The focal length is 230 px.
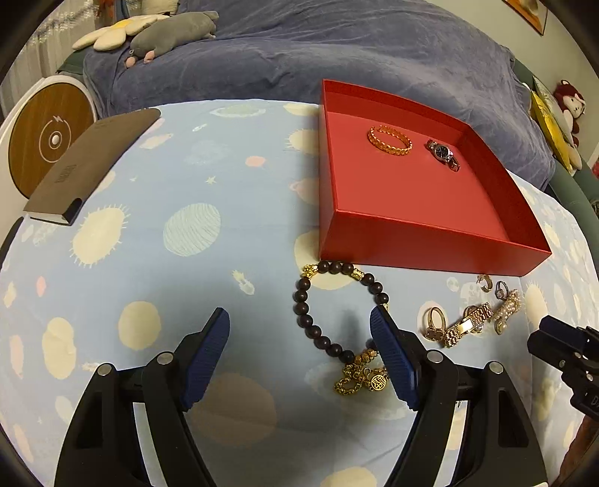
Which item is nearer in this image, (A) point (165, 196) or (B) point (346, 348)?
(B) point (346, 348)

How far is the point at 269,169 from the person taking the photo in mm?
199

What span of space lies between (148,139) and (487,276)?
40.5 centimetres

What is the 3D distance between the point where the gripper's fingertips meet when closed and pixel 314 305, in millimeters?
12

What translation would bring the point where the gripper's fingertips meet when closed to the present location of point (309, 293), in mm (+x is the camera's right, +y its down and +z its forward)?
(5, -9, 13)

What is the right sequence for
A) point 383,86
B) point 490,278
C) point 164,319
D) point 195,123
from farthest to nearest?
1. point 383,86
2. point 195,123
3. point 490,278
4. point 164,319

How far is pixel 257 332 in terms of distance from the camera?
127 mm

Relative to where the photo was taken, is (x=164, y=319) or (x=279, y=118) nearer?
(x=164, y=319)

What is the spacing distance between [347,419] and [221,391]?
0.235 feet

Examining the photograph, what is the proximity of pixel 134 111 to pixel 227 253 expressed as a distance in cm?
30.9

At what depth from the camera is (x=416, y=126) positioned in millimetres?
278

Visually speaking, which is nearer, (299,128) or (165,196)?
(165,196)

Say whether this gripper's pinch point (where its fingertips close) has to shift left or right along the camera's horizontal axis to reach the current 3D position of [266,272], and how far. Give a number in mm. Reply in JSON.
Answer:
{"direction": "left", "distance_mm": 22}

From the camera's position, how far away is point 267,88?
594 mm

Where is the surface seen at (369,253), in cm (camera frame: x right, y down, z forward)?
(4.3, 0.0, 14.3)

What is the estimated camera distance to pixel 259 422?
99 mm

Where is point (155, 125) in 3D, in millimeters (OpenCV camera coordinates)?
(-201, -175, 239)

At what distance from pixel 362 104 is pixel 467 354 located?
1.016 feet

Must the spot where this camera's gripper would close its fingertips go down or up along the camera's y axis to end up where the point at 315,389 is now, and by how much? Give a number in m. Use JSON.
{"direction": "down", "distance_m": 0.041}

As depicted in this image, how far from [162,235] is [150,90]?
0.82 m

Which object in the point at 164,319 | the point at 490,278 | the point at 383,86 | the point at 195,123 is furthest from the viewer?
the point at 383,86

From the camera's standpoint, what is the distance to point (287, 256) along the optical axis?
0.15 metres

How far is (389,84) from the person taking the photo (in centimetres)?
55.4

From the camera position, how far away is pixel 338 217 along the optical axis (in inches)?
4.58

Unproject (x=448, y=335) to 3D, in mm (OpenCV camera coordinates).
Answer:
(100, 57, 128)

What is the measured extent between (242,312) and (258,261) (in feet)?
0.12

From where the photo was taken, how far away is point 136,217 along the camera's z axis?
0.521 feet
